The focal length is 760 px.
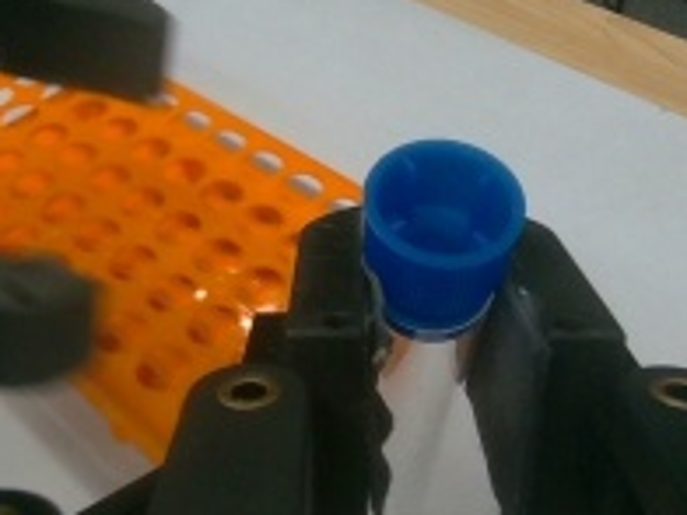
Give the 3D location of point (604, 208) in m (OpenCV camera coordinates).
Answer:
(0.121, -0.023, 0.353)

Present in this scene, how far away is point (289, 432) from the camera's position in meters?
0.065

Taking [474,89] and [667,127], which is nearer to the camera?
[667,127]

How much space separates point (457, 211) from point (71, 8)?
0.390 feet

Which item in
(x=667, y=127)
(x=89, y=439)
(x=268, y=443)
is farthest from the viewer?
(x=667, y=127)

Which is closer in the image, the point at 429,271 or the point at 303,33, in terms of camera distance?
the point at 429,271

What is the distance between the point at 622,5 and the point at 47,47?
5.402 ft

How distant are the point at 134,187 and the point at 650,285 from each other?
0.219 m

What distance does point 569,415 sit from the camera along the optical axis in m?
0.076

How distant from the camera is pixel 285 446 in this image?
0.063 meters

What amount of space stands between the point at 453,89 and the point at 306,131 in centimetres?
8.6

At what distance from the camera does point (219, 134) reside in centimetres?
33.4

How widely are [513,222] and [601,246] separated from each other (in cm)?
27.5

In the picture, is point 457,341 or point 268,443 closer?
point 268,443

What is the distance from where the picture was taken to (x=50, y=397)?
30.3 cm

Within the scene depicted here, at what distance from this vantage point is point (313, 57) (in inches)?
17.52

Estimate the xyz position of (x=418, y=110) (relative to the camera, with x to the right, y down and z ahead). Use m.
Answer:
(0.041, -0.079, 0.408)

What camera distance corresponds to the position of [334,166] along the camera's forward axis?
38.3 centimetres

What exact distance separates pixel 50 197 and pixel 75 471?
0.355 ft

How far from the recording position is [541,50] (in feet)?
1.548

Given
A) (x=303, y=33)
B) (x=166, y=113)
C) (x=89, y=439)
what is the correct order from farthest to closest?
(x=303, y=33) > (x=166, y=113) > (x=89, y=439)

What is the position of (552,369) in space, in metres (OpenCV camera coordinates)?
(0.020, 0.011, 0.074)

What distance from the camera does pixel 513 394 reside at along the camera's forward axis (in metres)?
0.082
